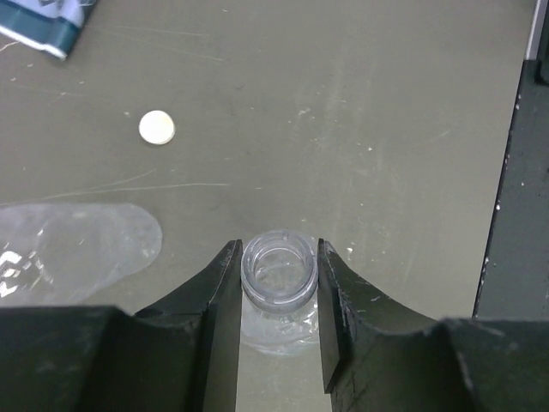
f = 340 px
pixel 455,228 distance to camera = 13.0 inches
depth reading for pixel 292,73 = 13.0 inches
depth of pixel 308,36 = 13.0 inches
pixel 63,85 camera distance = 12.8 inches
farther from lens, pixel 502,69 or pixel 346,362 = pixel 502,69
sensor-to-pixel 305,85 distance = 13.0 inches
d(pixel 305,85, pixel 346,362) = 11.6 inches
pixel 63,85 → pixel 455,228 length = 16.2 inches
